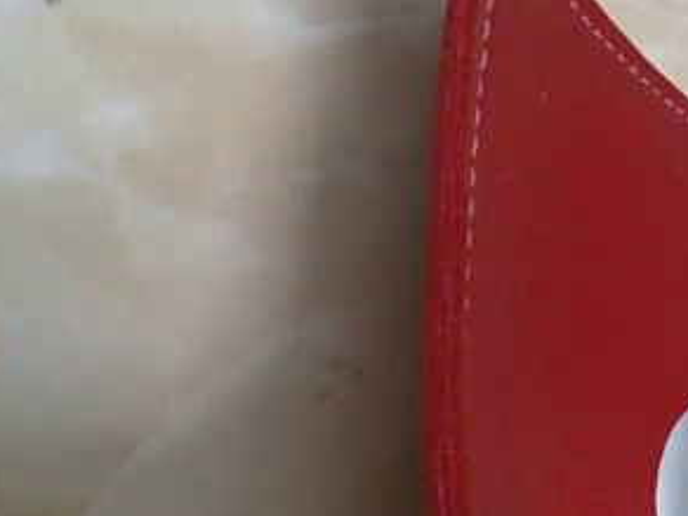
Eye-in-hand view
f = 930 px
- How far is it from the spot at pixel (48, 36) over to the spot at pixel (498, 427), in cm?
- 5.4 cm
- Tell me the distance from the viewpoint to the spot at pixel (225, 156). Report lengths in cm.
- 9.0 cm
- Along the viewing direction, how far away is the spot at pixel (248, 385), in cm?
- 8.7 cm
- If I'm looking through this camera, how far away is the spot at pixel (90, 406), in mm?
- 79 mm
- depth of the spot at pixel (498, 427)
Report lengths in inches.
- 3.7 in
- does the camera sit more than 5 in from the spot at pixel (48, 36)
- no
